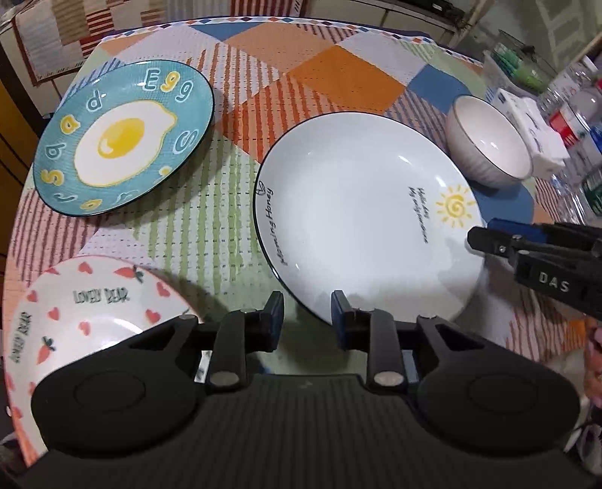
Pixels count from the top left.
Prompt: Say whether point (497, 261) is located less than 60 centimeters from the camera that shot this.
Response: yes

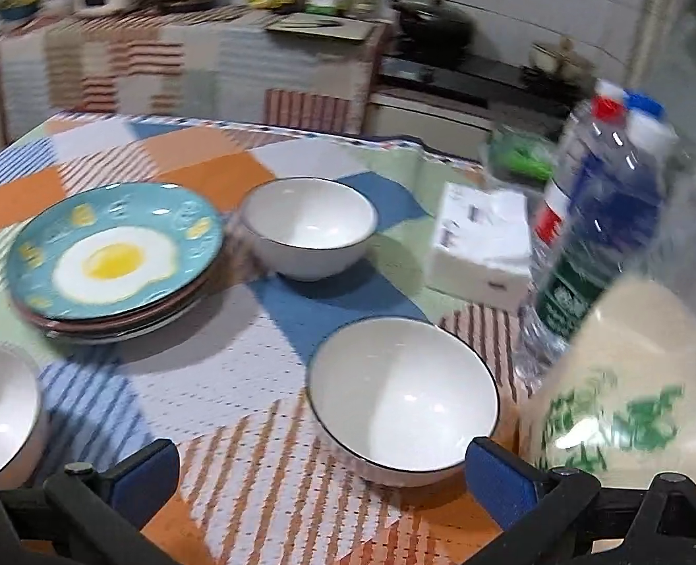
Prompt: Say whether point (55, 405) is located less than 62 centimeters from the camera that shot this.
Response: yes

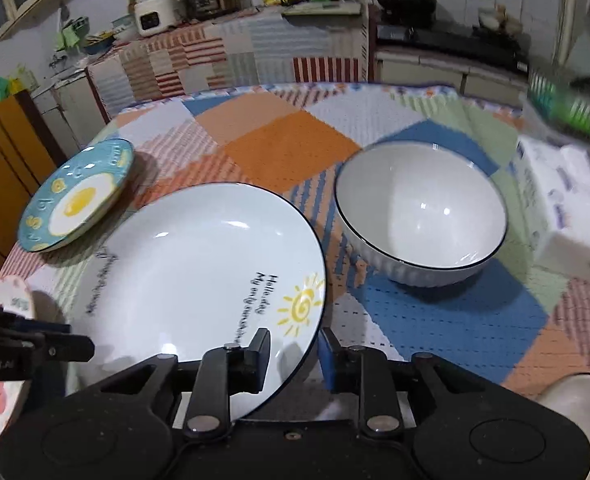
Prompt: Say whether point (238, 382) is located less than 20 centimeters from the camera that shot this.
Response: yes

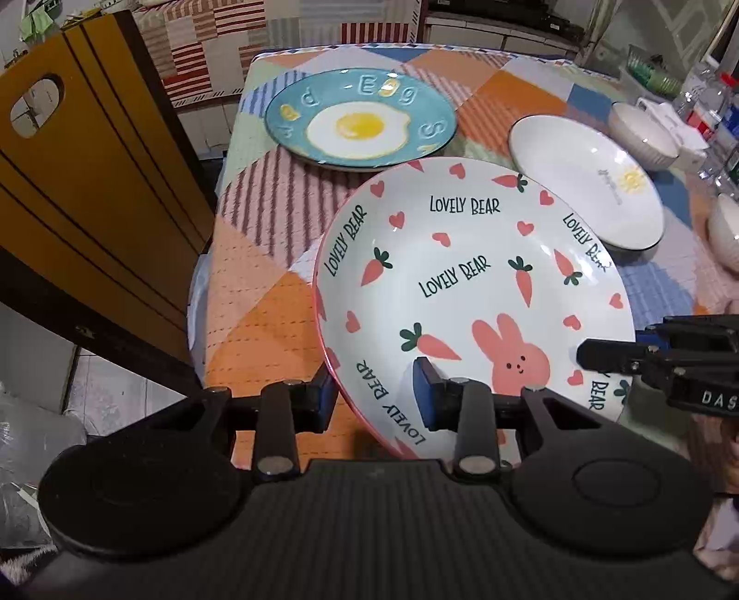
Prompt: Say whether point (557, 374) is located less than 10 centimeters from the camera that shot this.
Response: no

